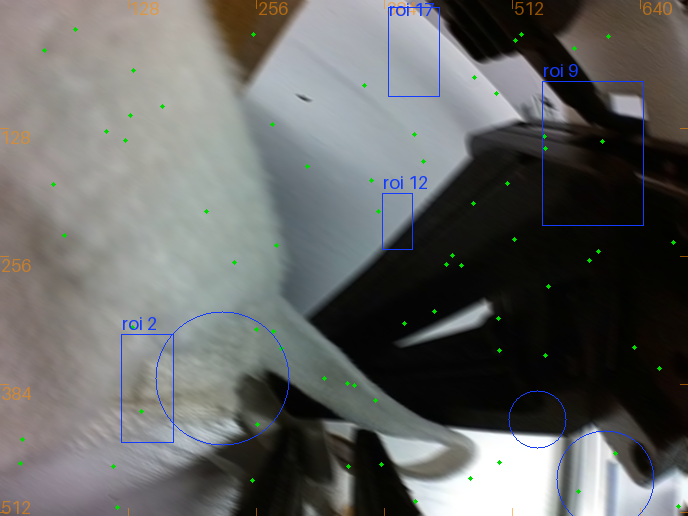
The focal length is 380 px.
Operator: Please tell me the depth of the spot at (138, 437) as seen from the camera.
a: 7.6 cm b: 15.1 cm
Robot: a
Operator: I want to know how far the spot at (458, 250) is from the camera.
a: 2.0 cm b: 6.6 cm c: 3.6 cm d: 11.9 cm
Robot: b
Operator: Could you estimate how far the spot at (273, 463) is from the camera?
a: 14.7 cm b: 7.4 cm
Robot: b
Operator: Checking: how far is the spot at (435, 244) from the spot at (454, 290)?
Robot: 1.0 cm
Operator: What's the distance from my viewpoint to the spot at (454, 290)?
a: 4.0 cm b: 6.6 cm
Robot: b
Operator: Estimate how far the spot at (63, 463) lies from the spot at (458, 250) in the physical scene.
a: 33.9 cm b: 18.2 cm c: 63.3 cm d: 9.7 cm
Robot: d
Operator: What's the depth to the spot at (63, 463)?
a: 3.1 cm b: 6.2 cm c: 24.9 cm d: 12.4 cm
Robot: b
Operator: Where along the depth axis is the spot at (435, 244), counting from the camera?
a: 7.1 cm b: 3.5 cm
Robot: a
